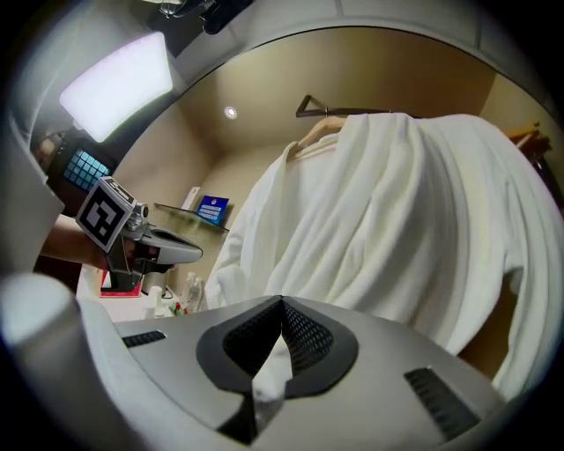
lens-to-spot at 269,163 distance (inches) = 30.8
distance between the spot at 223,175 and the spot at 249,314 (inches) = 41.2
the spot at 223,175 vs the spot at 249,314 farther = spot at 223,175
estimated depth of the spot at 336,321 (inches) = 2.5
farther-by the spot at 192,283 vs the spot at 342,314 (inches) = 21.5
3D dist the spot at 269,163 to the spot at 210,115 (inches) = 21.6
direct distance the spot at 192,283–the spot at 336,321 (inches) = 31.6
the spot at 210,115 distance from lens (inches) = 26.6
